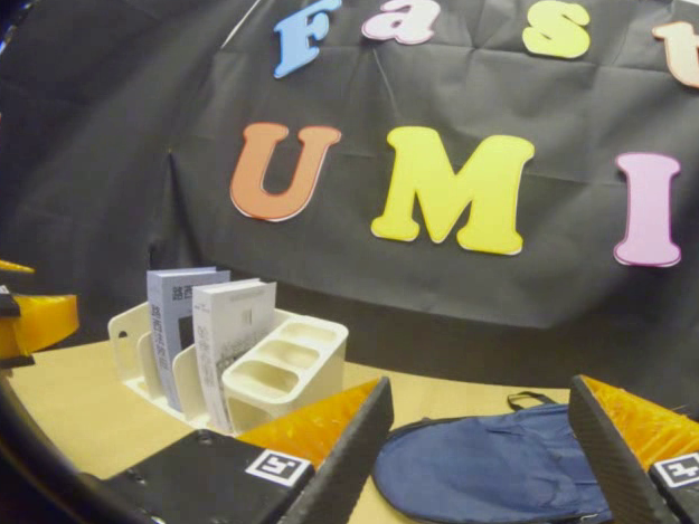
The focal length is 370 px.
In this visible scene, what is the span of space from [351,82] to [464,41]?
33.9 centimetres

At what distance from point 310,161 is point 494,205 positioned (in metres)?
0.49

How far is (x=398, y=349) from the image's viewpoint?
80.5 cm

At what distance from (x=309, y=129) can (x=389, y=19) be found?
0.46m

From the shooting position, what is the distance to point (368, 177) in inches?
33.31

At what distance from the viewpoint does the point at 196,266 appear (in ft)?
3.33

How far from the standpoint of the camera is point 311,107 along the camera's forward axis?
917 millimetres

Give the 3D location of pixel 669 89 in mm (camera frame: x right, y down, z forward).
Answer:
(771, -507, 527)

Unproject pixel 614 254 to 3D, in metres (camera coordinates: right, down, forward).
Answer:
(0.553, -0.007, 0.604)

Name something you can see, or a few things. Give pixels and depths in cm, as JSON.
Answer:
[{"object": "schoolbag", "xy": [485, 478], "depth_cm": 35.6}, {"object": "bookshelf", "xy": [273, 372], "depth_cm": 45.9}]

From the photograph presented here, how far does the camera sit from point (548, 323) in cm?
67.1

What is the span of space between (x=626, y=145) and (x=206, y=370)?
0.97 meters

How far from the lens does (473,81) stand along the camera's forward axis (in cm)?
75.3

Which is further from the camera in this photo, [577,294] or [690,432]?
[577,294]

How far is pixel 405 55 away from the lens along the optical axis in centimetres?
82.5

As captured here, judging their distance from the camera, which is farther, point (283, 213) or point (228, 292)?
point (283, 213)

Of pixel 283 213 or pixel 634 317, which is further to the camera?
pixel 283 213

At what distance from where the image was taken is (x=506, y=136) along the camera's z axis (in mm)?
717
